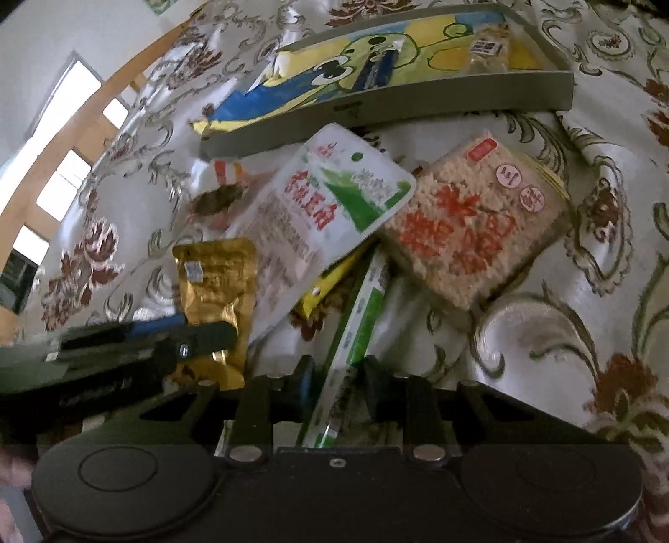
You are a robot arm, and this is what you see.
Of the rice cracker block at (473, 222) and the small wrapped snack at (487, 50), which is a longer way from the camera?
The small wrapped snack.
Estimate the distance between the camera and the yellow packet at (330, 280). In inches, please.
Roughly 6.8 inches.
How far off is the spot at (442, 249) from whoever took this picture in inches?
Roughly 5.9 inches.
Estimate the distance that separates the yellow packet at (330, 280) and the small wrapped snack at (487, 50). In inches, please.
Roughly 9.2 inches.
In this picture, how far from the camera is the spot at (457, 69) in inches?
Roughly 9.2 inches.
Say which is more distant from the camera: the spot at (605, 256) or the spot at (156, 292).
The spot at (156, 292).
Work out how far the spot at (466, 102) is from the camera's viewpoint. In inches, please.
Roughly 7.5 inches.
